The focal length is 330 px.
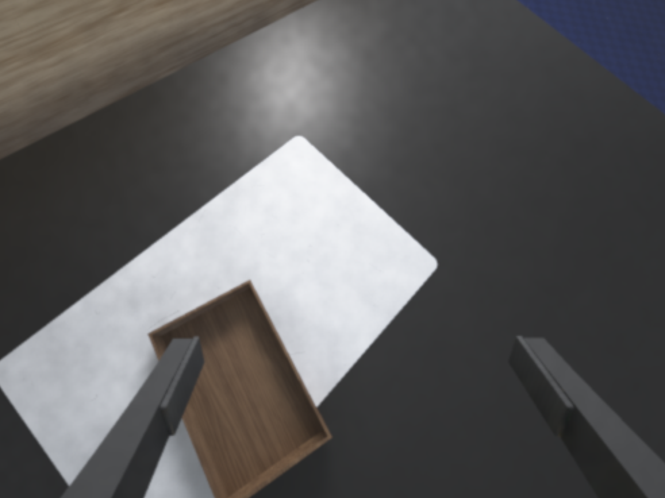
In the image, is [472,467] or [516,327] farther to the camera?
[516,327]

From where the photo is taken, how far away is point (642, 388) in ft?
1.426

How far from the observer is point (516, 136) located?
521 millimetres

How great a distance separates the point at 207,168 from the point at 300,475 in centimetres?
37.5

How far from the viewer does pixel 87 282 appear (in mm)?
368

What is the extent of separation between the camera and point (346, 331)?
0.398m

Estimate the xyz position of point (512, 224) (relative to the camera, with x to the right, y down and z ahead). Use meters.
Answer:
(0.256, -0.037, 0.474)

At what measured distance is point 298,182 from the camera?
44.2 cm

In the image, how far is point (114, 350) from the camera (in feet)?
1.162

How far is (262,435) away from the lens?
353 millimetres

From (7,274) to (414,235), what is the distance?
48.7 centimetres

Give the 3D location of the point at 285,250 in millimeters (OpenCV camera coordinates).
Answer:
(-60, 0, 413)

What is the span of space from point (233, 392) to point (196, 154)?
30.2 centimetres

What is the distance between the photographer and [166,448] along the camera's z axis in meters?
0.339

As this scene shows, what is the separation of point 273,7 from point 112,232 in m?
0.544
